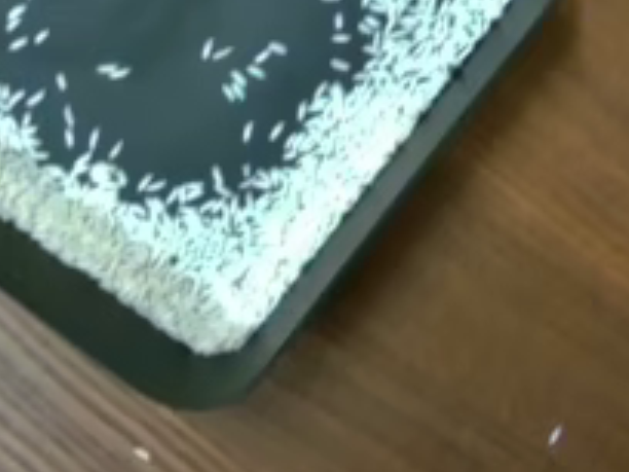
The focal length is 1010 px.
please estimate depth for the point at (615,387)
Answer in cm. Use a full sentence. From where the picture was taken, the point at (615,387) is about 33.3 cm away.
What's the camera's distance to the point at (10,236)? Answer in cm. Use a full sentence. The distance between the lens and the point at (10,236) is 33.2 cm.
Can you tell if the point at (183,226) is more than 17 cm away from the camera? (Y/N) Y.
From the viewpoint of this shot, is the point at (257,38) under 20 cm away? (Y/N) N.
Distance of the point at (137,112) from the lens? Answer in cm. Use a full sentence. The point at (137,112) lies at roughly 33.1 cm from the camera.
